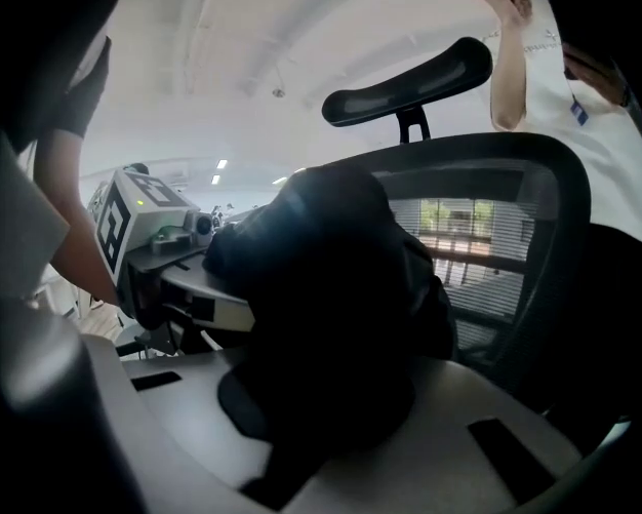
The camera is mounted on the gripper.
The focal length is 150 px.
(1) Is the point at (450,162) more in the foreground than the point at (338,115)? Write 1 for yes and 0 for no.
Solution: 1
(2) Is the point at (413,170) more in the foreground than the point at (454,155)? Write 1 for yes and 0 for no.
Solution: 0
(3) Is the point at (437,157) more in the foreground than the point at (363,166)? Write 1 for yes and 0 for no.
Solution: 1
